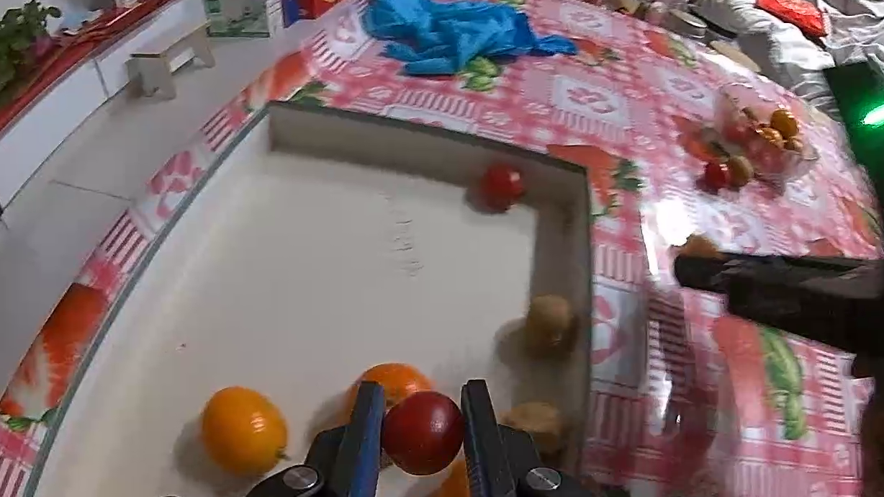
Question: Toward the white tray at x=332, y=250: must the brown fruit at x=540, y=418 shift left or right in the frame?
1. left
2. right
Answer: 1. left

Question: The small round red tomato at x=420, y=435 narrower than 5cm?
1. Yes
2. No
Answer: 1. Yes

Question: to bring the white tray at x=332, y=250 to the small round red tomato at x=420, y=435, closer to camera or farther from camera?
1. closer
2. farther
Answer: 1. closer

